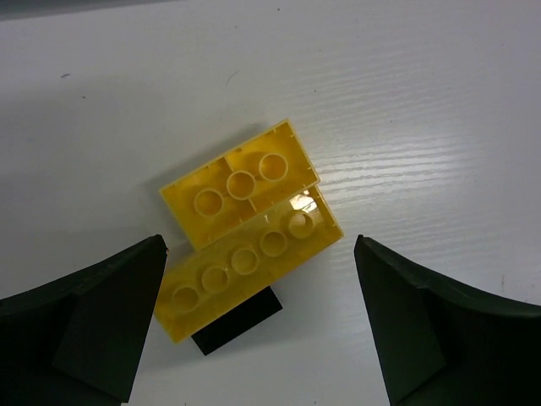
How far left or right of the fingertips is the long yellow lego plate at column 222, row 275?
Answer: left: 1.7 cm
